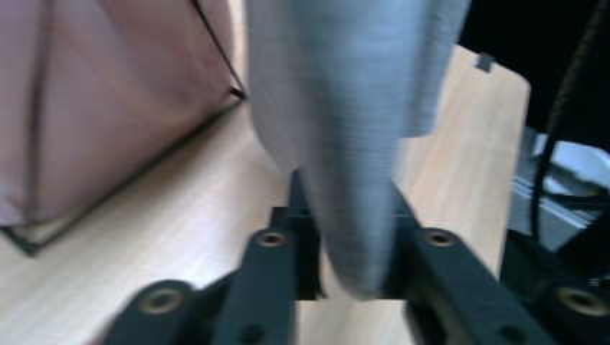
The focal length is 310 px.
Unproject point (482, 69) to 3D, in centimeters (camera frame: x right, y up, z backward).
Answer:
(23.7, 13.8, -41.5)

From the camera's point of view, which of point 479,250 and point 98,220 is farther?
point 479,250

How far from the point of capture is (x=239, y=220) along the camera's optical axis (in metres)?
0.218

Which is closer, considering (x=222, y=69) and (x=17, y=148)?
(x=17, y=148)

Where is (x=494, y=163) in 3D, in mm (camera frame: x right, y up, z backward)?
(187, 9, -308)

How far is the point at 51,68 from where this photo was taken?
14.3 centimetres

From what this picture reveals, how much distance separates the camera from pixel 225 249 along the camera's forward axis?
8.03 inches

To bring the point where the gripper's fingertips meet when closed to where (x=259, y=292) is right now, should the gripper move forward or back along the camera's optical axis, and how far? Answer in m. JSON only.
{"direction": "back", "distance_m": 0.058}

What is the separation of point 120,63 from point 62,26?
0.107 ft

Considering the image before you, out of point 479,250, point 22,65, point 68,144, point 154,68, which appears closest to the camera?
point 22,65

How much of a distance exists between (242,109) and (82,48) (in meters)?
0.143

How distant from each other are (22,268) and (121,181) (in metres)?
0.071

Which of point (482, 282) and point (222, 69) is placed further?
point (222, 69)

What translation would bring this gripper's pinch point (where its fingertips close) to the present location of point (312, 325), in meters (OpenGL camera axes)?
(-0.005, -0.085, -0.074)

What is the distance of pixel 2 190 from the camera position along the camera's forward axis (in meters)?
0.158

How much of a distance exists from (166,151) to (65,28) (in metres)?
0.112

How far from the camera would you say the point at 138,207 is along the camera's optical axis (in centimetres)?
20.9

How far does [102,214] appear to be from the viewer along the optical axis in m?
0.201

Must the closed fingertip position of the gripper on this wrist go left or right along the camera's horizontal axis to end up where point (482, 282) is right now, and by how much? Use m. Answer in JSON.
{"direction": "right", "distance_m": 0.023}

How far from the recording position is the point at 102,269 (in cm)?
18.2

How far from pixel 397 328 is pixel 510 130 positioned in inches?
10.70

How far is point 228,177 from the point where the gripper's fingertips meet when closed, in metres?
0.141

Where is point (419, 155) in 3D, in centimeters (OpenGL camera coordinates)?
(10.7, 1.6, -29.3)

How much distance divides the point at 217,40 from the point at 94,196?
13.5cm

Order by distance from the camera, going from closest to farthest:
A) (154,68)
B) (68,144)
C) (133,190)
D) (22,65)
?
(22,65)
(68,144)
(154,68)
(133,190)

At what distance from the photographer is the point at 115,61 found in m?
0.166

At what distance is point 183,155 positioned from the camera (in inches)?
9.47
